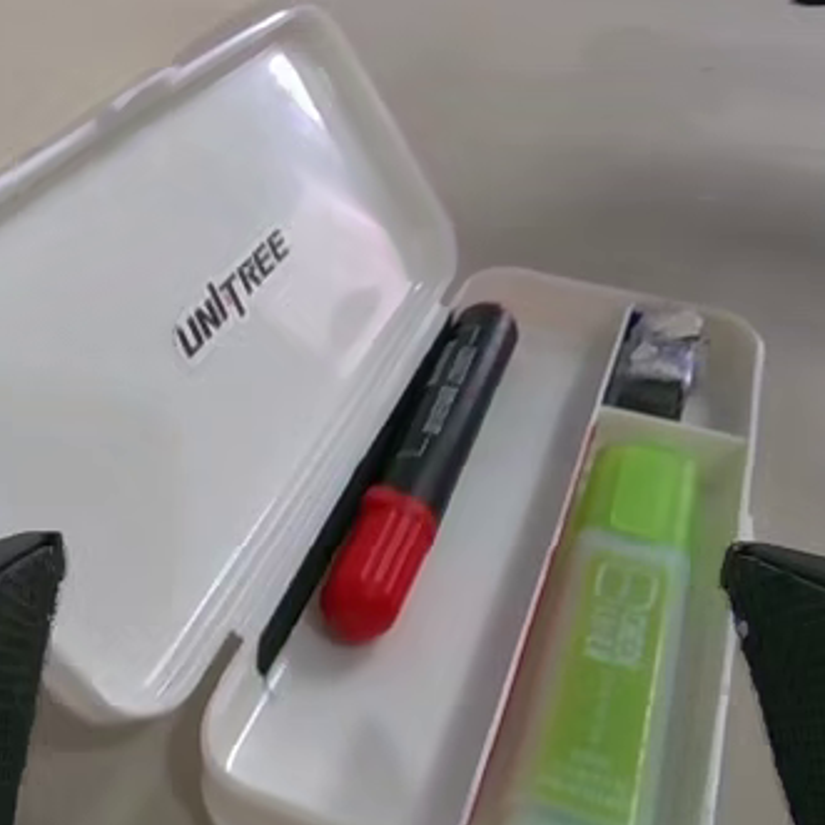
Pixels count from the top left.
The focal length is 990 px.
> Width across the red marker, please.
1.6 cm
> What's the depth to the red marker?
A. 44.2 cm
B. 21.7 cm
B. 21.7 cm
